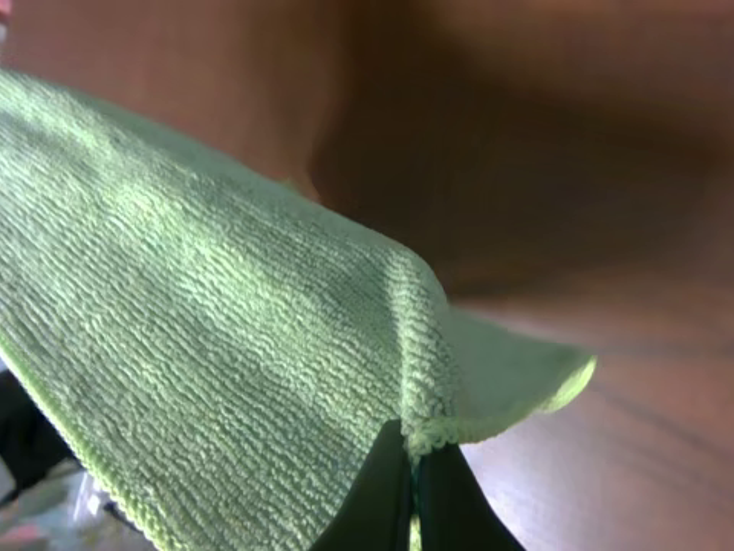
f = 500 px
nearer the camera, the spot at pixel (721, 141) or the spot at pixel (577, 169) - the spot at pixel (721, 141)
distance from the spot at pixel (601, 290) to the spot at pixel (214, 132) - 40 cm
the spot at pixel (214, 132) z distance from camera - 51 cm
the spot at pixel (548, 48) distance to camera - 33 cm
